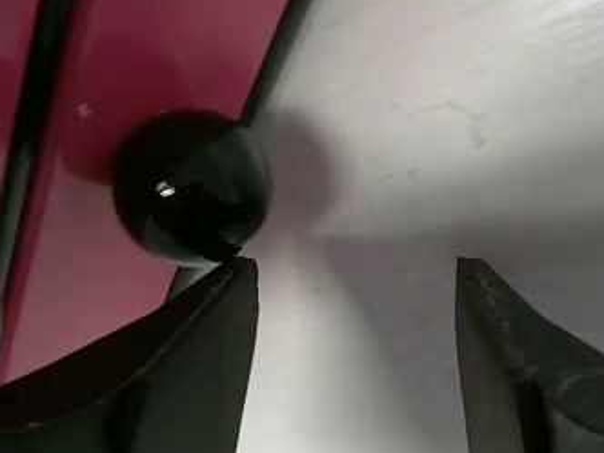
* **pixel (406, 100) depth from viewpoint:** 5.7 inches
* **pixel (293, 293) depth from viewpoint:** 7.2 inches
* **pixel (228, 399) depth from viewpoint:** 5.0 inches
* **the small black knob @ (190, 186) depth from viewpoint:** 5.0 inches
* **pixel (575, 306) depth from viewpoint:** 5.3 inches
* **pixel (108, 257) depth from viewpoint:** 5.7 inches
